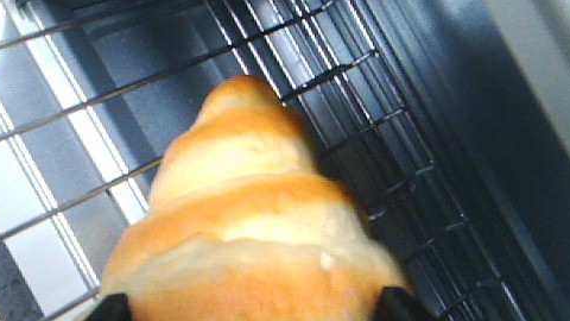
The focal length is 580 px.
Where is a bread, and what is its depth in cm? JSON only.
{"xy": [252, 275], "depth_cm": 11.1}
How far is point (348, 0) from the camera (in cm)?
28.1
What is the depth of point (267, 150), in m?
0.14
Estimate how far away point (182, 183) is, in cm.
13.2
